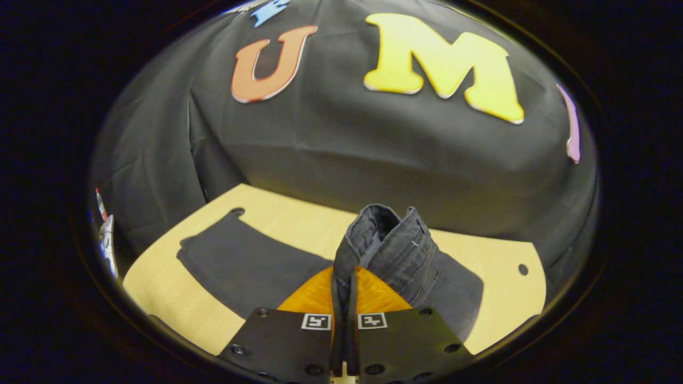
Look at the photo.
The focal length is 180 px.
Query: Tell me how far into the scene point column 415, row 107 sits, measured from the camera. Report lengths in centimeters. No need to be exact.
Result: 30
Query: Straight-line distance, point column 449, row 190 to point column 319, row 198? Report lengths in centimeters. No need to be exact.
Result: 38
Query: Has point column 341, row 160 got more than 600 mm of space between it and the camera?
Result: No
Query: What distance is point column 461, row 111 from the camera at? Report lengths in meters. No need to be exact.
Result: 0.26
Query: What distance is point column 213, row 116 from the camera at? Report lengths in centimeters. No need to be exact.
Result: 49
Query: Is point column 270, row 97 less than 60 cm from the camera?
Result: Yes
